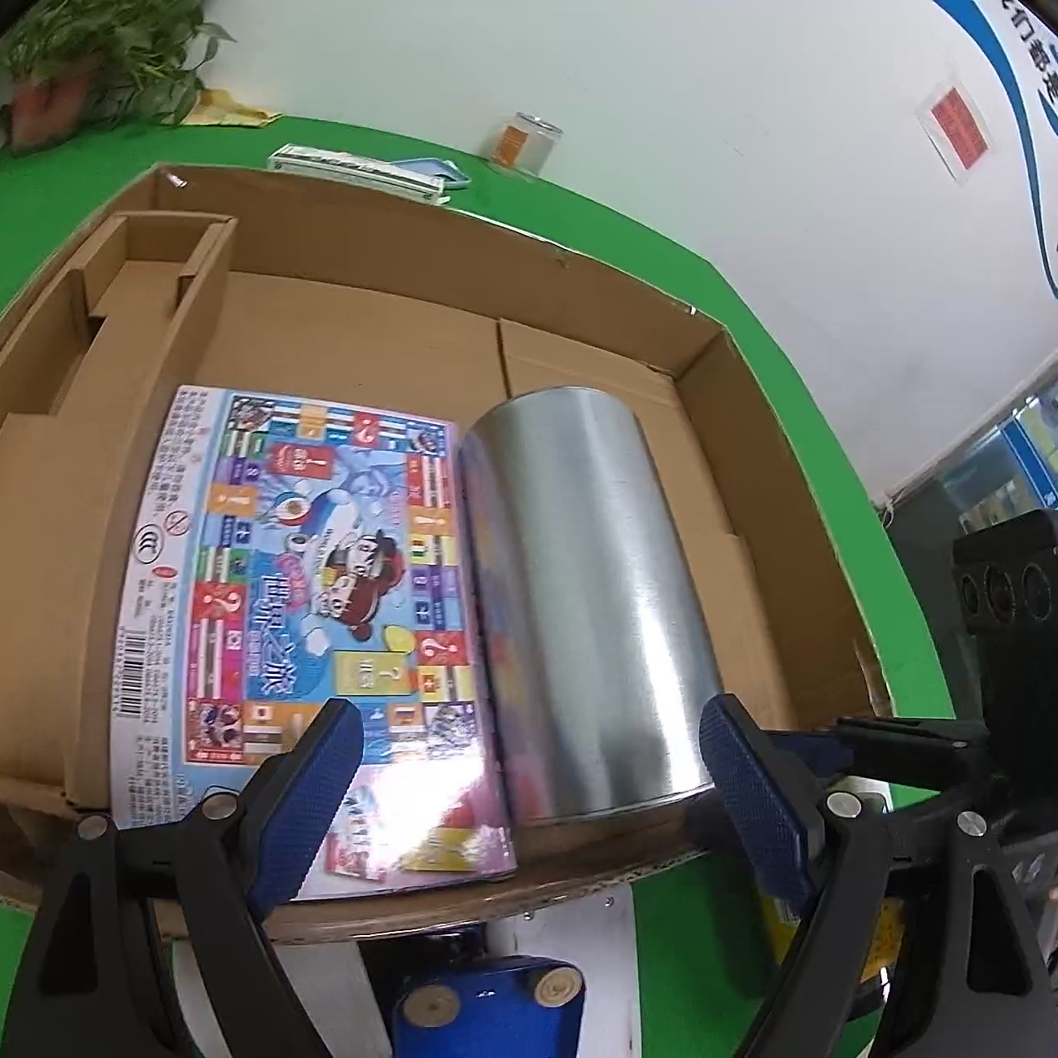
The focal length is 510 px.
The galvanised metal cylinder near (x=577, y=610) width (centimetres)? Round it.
8 cm

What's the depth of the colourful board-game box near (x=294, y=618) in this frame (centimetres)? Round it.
15 cm

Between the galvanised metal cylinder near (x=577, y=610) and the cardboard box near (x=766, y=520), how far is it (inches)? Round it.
8 in

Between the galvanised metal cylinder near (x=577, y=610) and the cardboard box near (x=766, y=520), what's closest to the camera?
the galvanised metal cylinder

